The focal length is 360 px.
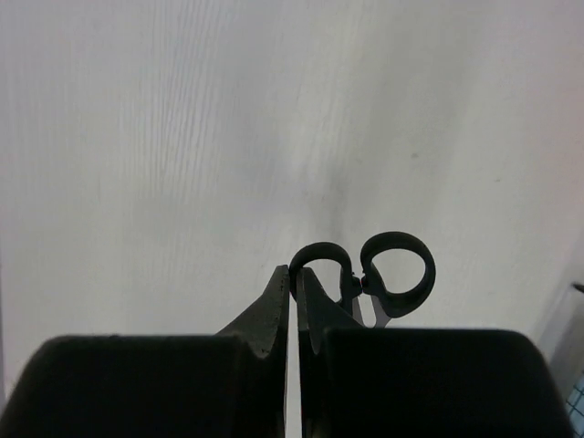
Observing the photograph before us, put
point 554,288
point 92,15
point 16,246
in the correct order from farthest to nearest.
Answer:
point 554,288 > point 16,246 > point 92,15

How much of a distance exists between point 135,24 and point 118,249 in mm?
144

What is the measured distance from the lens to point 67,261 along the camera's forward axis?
24.8 cm

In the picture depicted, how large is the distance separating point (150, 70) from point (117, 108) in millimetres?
31

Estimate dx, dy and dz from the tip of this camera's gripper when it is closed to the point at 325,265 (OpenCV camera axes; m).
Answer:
(0.023, 0.009, 0.115)

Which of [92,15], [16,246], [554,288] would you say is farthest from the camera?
[554,288]

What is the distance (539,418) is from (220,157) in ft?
0.740

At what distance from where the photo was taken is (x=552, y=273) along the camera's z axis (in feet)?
0.898

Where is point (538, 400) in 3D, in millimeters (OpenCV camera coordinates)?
(21, 15, 30)

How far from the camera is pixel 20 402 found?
3.0cm

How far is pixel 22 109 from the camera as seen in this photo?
0.723ft

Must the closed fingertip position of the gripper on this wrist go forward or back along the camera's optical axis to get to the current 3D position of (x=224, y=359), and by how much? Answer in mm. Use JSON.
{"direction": "back", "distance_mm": 113}

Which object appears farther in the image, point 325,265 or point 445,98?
point 325,265

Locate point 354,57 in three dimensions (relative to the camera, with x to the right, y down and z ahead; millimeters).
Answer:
(36, -103, 224)

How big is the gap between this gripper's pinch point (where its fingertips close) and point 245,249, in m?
0.110

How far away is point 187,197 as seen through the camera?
0.790 ft

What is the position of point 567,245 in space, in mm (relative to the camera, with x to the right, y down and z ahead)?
(205, 18, 268)

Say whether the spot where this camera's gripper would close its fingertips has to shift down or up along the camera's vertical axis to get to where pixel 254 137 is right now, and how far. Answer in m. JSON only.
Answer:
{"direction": "up", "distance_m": 0.078}

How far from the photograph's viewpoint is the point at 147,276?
0.834 ft

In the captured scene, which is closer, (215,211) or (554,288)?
(215,211)

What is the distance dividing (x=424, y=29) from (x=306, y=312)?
207 millimetres

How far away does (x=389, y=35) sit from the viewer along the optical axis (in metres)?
0.222

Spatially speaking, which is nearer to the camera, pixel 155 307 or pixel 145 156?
pixel 145 156

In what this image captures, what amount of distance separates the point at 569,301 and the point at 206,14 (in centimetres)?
33.6

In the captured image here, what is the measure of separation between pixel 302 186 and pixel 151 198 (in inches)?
3.99

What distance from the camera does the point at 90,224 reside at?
0.242 m

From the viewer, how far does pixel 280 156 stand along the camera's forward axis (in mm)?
238
